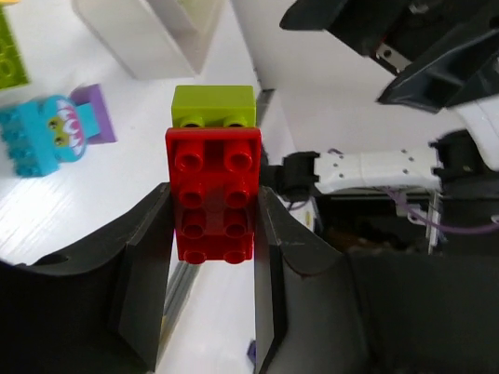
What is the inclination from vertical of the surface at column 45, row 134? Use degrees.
89

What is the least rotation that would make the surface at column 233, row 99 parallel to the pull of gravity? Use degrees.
22

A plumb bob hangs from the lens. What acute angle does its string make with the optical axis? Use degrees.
66

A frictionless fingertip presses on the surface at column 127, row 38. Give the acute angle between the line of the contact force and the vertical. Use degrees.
82

